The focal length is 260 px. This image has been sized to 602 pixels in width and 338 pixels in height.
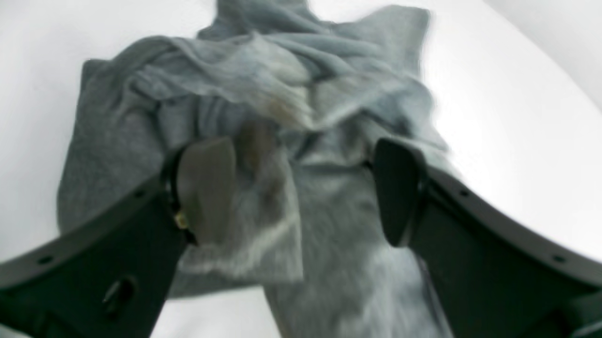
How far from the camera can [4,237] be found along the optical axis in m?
0.187

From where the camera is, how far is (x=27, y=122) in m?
0.208

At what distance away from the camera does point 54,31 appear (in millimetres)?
229

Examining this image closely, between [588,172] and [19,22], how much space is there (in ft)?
2.021

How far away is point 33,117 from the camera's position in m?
0.210

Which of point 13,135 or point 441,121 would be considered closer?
point 13,135

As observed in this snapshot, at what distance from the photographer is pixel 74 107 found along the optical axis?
218 mm

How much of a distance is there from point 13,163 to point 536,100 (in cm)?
54.2

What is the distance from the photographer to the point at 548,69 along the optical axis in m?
0.336

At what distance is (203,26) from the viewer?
10.38 inches

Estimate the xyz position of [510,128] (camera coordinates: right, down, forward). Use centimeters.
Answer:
(24.6, -4.8, 30.2)

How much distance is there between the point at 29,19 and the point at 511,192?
0.502 m

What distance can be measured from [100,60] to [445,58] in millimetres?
365

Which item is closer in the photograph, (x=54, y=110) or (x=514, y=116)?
(x=54, y=110)

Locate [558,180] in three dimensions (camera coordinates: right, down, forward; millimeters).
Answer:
(296, 13, 293)

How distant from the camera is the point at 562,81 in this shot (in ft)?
1.097
